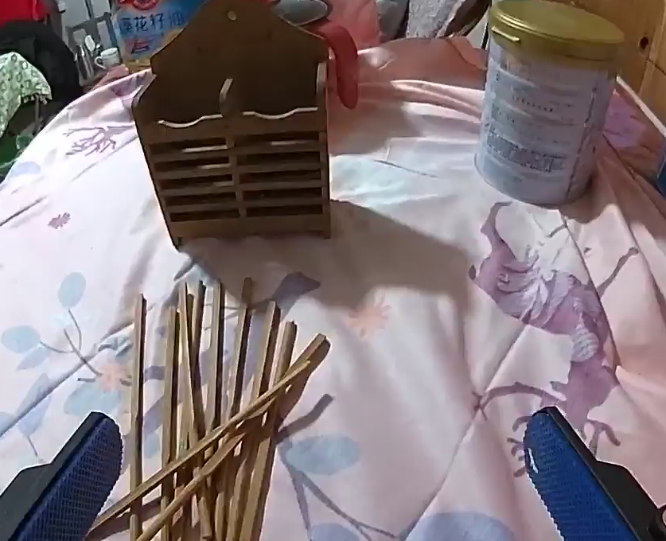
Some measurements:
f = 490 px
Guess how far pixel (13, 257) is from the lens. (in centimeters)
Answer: 40.7 centimeters
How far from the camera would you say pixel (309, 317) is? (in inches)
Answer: 13.8 inches
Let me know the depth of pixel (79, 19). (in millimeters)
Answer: 2343 millimeters
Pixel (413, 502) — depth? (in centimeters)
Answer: 25.3 centimeters
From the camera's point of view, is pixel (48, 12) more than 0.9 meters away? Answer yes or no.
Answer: yes
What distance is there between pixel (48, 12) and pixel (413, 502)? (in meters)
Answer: 3.100 meters
